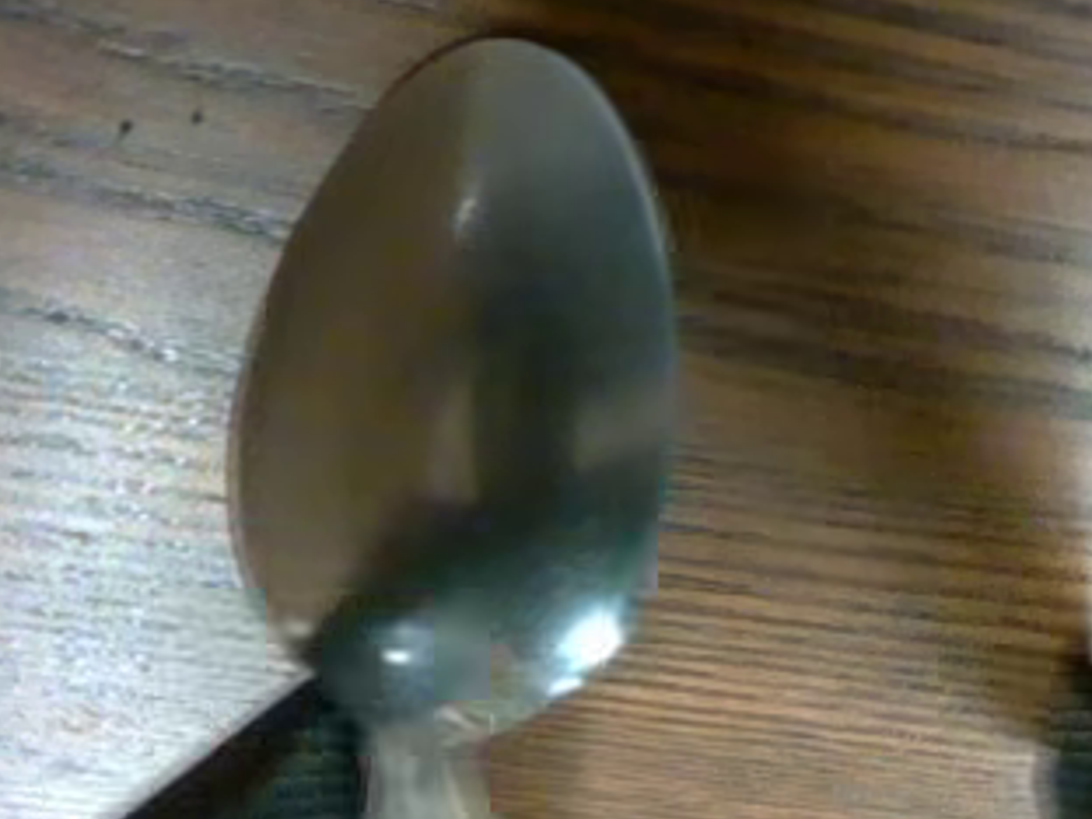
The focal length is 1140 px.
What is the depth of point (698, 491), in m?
0.085
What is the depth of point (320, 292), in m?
0.072
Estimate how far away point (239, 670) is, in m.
0.095
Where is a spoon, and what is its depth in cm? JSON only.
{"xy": [453, 414], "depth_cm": 7.2}
